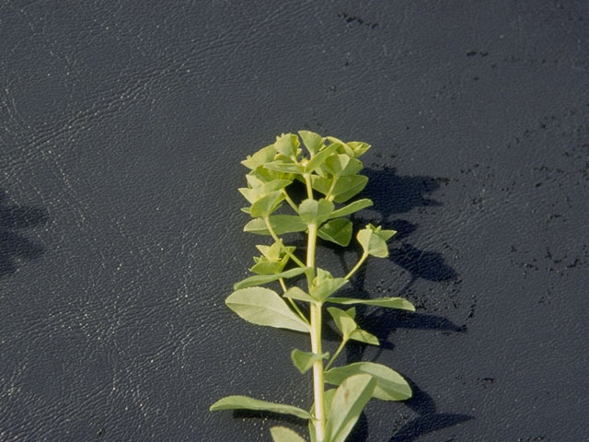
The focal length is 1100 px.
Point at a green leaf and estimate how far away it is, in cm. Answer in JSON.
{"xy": [257, 406], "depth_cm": 26.2}
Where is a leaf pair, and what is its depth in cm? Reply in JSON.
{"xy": [351, 326], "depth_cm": 27.2}
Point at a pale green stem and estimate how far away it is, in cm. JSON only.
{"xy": [281, 243], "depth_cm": 27.7}
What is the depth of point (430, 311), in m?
0.29
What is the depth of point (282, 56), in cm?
31.5
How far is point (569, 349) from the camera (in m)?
0.29
